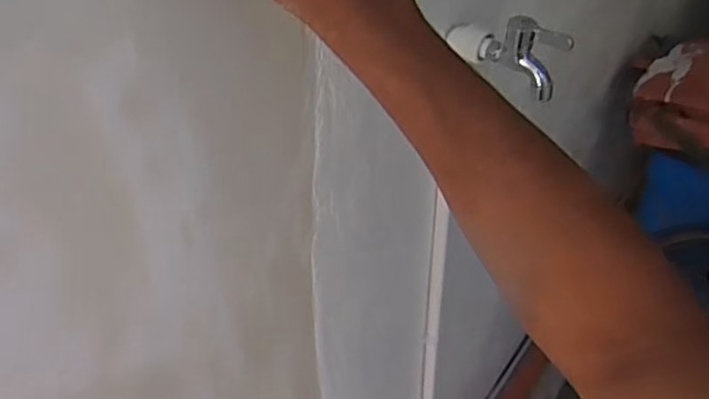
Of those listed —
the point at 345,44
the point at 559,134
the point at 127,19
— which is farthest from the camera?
the point at 559,134

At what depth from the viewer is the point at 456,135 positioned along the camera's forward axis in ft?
1.159

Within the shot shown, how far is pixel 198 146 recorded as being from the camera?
47.9cm

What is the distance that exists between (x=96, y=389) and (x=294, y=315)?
227 mm

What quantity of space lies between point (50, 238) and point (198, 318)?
0.555 feet

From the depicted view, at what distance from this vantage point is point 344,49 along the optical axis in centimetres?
36.4

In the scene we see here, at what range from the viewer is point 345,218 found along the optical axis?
693 mm

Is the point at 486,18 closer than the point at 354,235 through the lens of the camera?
No

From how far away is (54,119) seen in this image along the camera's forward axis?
0.405m

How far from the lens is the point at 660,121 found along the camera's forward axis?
4.467 ft

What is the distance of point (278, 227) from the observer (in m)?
0.605

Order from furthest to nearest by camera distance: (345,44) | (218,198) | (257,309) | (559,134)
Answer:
(559,134) > (257,309) > (218,198) > (345,44)

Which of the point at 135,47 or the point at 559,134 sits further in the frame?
the point at 559,134

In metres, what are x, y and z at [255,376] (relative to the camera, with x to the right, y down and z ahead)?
(-0.101, 0.182, 0.688)

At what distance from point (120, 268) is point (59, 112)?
126 millimetres

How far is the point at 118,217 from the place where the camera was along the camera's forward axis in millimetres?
455

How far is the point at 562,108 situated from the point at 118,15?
4.055ft

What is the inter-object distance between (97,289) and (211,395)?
0.202 meters

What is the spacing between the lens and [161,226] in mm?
483

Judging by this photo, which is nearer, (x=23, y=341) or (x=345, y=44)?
(x=345, y=44)

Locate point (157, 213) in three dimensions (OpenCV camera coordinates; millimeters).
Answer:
(-138, 10, 474)

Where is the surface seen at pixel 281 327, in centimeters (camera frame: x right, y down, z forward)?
(-7.4, 13.2, 68.6)

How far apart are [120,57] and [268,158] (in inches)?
6.76
